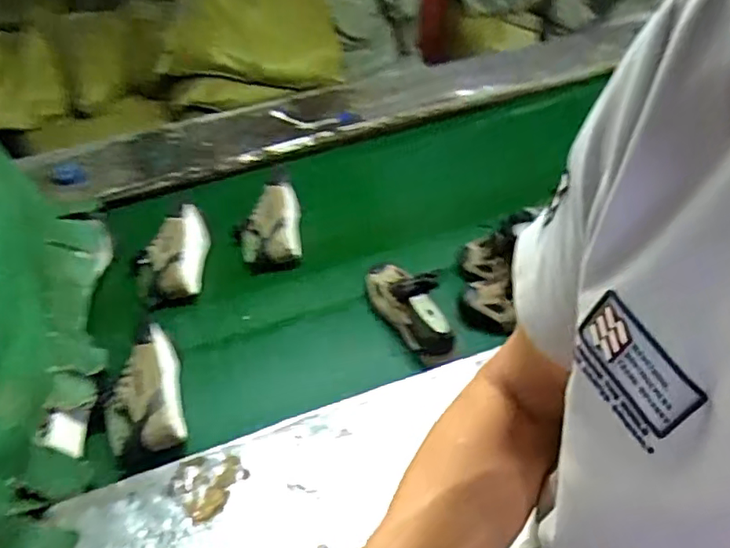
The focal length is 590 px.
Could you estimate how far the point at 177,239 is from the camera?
1.267 metres

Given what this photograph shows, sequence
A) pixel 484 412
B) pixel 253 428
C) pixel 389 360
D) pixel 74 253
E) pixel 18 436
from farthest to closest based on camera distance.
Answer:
pixel 74 253 → pixel 389 360 → pixel 253 428 → pixel 18 436 → pixel 484 412

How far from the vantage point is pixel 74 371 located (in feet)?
3.312

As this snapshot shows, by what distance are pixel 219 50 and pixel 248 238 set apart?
993 millimetres

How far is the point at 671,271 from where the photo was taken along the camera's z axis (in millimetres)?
247

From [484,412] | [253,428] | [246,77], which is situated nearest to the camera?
[484,412]

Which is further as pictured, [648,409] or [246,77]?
[246,77]

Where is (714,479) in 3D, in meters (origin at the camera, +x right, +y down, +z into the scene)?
(0.137, 0.080, 0.233)

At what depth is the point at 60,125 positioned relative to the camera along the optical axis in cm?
213.6

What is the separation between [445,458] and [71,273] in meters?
1.024

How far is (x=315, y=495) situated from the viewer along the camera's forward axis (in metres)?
0.879

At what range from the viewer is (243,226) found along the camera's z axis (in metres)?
1.344

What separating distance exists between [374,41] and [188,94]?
29.60 inches

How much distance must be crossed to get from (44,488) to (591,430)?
86.7 cm

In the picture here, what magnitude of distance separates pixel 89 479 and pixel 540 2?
1920 millimetres

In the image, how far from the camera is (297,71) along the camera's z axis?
223.1 centimetres

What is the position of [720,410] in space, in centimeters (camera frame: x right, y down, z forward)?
(13.8, 5.3, 23.0)

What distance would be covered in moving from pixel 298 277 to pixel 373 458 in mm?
470

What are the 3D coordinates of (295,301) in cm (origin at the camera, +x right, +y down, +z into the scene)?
(-14.2, 5.5, 121.2)

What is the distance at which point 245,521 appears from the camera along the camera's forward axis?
33.72 inches

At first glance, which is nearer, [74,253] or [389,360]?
[389,360]

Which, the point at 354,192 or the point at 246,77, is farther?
the point at 246,77

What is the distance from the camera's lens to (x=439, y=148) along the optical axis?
5.197 feet
